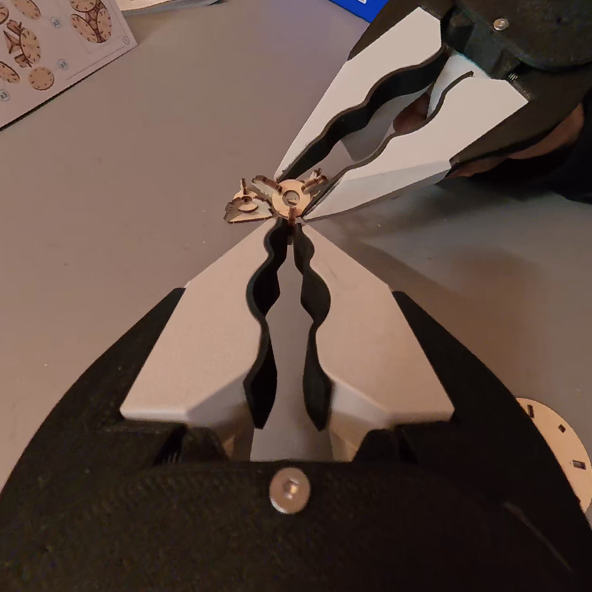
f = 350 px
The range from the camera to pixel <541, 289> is 0.23 meters.
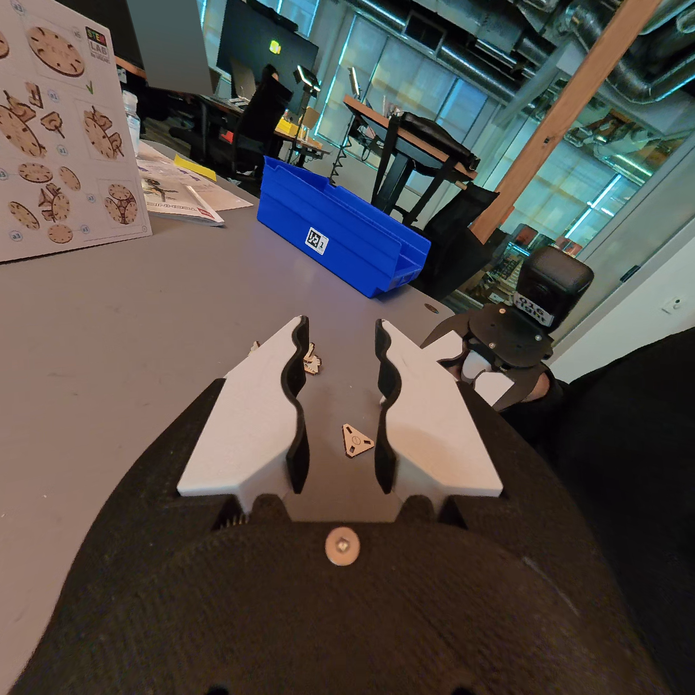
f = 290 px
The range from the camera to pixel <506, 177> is 2.40 meters.
